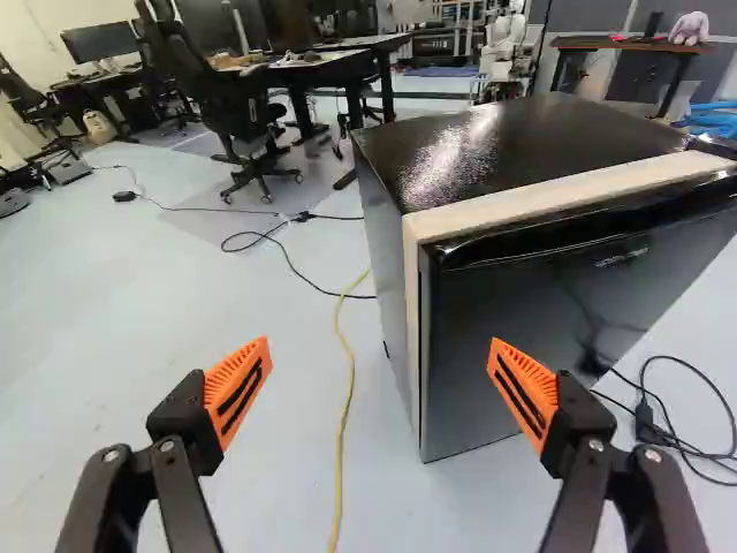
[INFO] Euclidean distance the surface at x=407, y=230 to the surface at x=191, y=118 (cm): 540.9
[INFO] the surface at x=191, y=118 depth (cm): 408.7
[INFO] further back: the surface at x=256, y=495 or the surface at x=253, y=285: surface at x=253, y=285
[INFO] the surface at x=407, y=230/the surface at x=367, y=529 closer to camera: surface at x=407, y=230
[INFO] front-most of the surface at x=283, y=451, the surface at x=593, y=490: surface at x=593, y=490
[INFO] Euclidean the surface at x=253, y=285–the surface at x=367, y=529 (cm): 116.9
